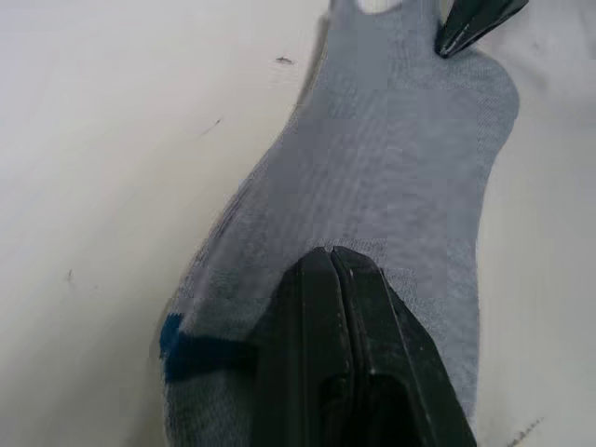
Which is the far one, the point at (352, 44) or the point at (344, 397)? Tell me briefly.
the point at (352, 44)

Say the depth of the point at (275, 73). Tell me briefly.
Somewhere near 5.9 in.

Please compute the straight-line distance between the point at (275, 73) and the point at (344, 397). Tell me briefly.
My estimate is 5.1 in.

